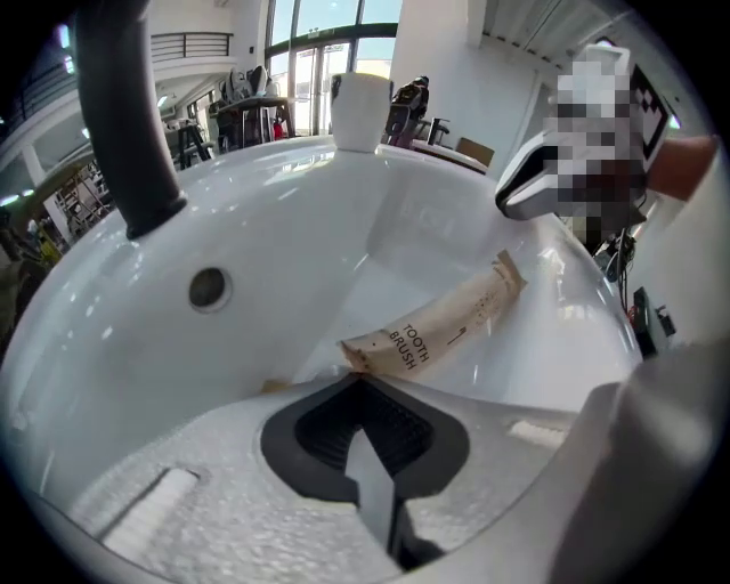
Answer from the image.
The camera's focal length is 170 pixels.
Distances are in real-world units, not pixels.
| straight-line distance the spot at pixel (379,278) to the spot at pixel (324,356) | 11 cm |
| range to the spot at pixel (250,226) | 9 cm |
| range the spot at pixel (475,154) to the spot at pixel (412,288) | 357 cm |
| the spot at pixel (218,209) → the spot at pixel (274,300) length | 7 cm |
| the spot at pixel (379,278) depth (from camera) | 21 cm |
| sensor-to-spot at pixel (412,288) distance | 20 cm |
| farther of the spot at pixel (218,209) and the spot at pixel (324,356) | the spot at pixel (324,356) |
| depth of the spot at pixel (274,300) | 11 cm |
